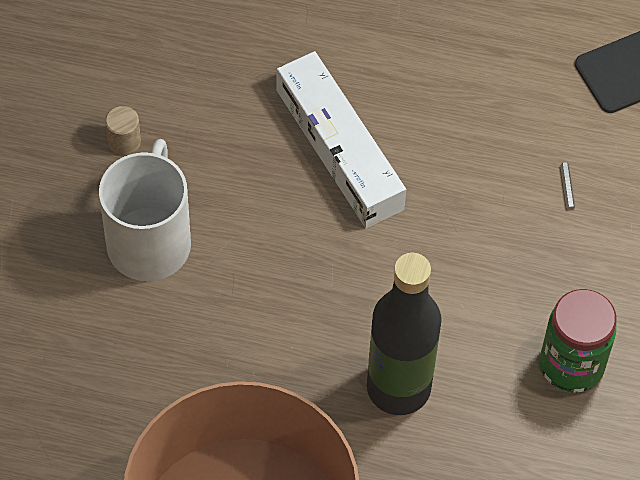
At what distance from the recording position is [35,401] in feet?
6.599

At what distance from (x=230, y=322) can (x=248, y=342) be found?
0.027 metres

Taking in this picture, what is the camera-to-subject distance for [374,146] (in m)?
2.100

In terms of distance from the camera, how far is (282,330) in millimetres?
2051

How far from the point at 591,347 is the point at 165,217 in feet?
1.431

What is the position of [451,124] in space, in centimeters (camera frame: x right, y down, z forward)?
(13.0, -11.4, 216.3)

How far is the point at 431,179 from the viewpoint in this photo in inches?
83.95

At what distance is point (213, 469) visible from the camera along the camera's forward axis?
6.489ft

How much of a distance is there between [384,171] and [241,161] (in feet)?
0.484

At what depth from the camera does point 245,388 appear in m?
1.903

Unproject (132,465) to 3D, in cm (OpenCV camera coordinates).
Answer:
(-16.0, 19.2, 186.7)

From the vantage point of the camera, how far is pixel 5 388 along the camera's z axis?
6.618 ft

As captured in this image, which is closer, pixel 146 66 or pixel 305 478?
pixel 305 478

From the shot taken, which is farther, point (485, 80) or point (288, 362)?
point (485, 80)

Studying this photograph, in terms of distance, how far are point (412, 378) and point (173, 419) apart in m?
0.215

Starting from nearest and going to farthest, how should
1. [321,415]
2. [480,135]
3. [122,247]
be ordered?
[321,415], [122,247], [480,135]

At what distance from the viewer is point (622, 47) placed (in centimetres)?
220.0
